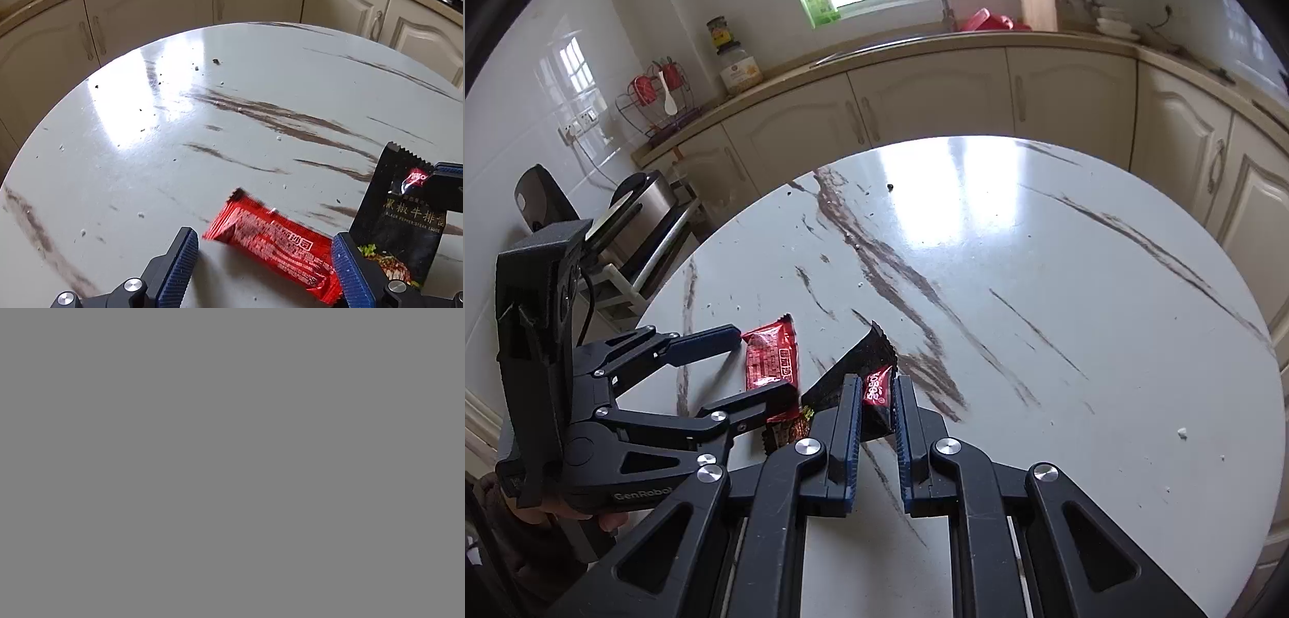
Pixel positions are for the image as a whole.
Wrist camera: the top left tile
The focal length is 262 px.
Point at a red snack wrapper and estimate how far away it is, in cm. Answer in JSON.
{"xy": [275, 246], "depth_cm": 12.8}
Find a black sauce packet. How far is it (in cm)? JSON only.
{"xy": [399, 215], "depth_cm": 12.4}
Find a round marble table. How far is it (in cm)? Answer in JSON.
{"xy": [183, 139], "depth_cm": 19.1}
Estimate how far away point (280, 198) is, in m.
0.166
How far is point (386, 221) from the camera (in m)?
0.124
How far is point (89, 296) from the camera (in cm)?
11.2
